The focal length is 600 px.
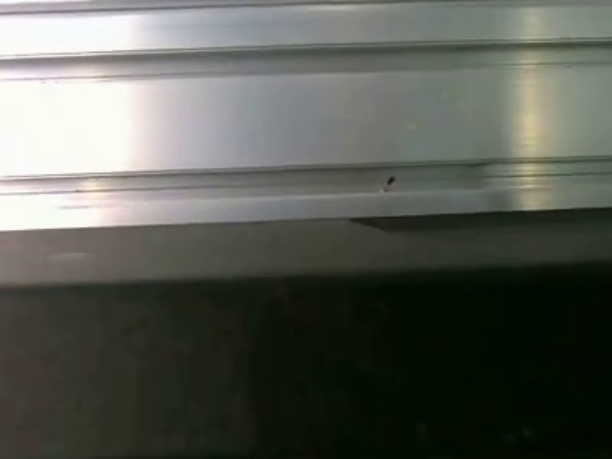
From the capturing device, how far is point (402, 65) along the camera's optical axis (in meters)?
0.20

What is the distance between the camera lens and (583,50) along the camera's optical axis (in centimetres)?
19.9

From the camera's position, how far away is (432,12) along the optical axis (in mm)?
196

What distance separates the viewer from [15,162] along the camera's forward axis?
20.3 cm

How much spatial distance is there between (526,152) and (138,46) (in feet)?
0.44

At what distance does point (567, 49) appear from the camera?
199 millimetres

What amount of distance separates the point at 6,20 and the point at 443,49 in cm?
14.4

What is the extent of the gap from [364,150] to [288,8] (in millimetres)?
53

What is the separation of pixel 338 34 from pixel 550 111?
7.8 cm

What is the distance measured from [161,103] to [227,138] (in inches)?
0.98

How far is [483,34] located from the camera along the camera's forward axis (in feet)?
0.65

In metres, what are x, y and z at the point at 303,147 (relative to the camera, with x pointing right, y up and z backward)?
(-0.001, 0.028, -0.203)

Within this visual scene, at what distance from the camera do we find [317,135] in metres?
0.20

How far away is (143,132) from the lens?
0.20 metres

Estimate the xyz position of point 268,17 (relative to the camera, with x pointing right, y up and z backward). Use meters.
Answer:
(-0.012, 0.070, -0.196)

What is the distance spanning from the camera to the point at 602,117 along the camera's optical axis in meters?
0.20

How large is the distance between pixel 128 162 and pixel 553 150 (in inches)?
5.72

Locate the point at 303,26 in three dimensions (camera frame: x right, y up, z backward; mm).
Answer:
(-1, 67, -196)
